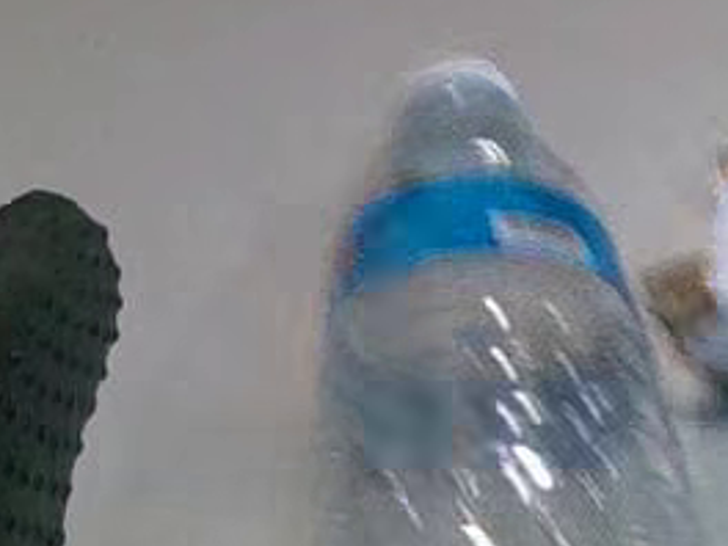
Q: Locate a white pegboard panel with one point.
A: This image doesn't seem to have a white pegboard panel in it.
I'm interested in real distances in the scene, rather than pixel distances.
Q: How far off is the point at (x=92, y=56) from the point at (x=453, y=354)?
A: The distance from the point at (x=453, y=354) to the point at (x=92, y=56) is 271 mm.
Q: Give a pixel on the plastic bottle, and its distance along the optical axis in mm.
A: (x=489, y=489), 149 mm
